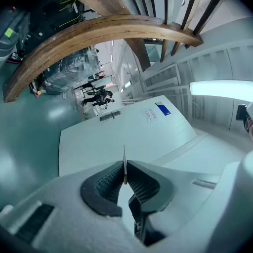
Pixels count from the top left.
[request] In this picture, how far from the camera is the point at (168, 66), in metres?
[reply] Roughly 1.44 meters
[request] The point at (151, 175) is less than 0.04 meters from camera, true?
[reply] No
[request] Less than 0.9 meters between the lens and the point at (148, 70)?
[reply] No
